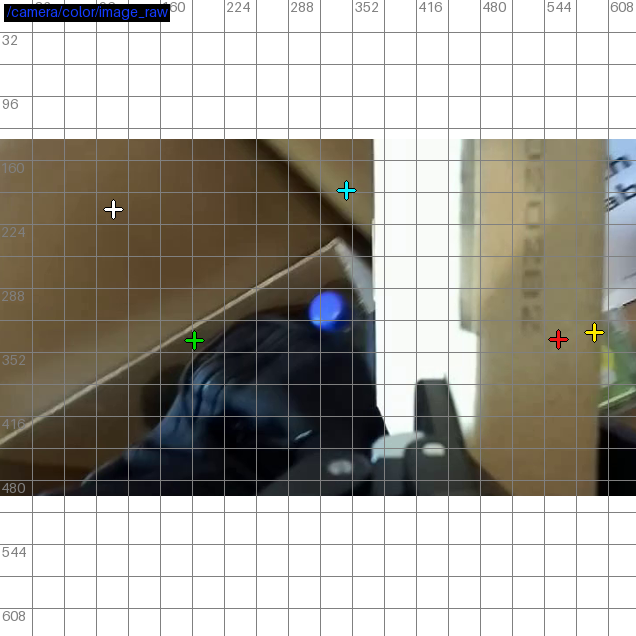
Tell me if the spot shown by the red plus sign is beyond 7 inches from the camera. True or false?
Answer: false
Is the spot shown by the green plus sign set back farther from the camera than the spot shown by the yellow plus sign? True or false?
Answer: true
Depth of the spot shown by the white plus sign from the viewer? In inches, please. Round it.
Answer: around 19 inches
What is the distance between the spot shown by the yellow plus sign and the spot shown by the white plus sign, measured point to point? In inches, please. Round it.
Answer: around 16 inches
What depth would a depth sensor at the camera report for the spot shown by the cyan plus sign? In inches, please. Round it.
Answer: around 20 inches
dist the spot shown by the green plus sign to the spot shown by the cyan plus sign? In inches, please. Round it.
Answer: around 7 inches
